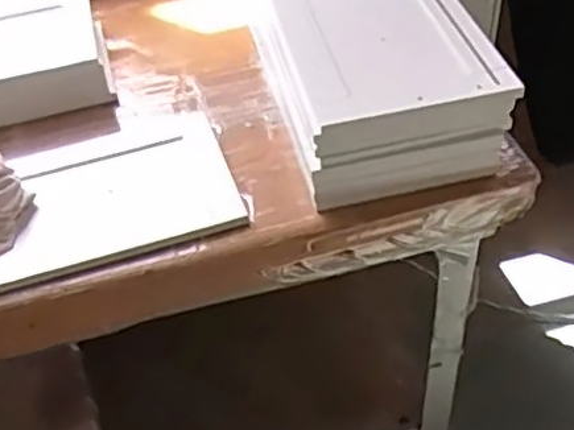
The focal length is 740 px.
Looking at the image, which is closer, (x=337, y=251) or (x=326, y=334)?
(x=337, y=251)

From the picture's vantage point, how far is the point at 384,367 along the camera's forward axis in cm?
164.9

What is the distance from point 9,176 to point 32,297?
7.02 inches

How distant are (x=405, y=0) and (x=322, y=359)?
92.4cm

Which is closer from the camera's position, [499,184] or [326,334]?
[499,184]

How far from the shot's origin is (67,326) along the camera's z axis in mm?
830

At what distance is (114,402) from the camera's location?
1.575 m

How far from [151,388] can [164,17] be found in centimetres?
80.0

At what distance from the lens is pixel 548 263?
1866mm

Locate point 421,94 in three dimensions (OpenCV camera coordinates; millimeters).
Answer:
(141, -128, 797)

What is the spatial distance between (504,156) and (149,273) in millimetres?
430

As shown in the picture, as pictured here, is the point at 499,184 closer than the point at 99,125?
Yes

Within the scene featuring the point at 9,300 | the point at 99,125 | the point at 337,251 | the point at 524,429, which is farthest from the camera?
the point at 524,429

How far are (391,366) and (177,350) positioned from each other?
469 millimetres

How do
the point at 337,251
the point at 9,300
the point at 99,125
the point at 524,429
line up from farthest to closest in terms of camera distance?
the point at 524,429 > the point at 99,125 > the point at 337,251 > the point at 9,300

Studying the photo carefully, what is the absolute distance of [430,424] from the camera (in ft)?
4.228

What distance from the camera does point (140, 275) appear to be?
2.683ft

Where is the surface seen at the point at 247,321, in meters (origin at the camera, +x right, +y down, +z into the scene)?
(-0.091, 0.235, 1.637)

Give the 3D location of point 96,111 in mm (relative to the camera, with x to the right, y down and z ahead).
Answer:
(-278, -151, 1061)

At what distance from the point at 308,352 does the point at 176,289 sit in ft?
2.823

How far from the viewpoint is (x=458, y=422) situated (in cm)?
149.4

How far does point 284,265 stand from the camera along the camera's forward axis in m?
0.870

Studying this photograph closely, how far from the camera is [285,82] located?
0.934 meters
